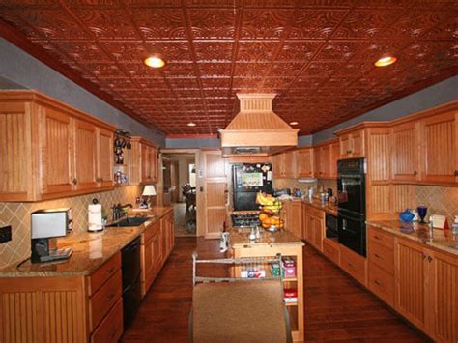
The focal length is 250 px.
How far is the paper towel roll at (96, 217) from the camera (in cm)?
301.0
